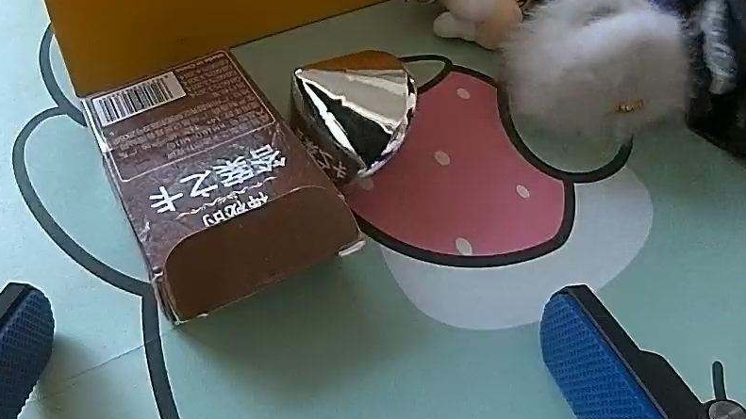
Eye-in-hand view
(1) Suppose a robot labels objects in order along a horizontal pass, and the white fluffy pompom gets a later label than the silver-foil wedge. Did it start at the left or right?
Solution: left
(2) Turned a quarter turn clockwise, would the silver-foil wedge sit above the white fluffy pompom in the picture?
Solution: yes
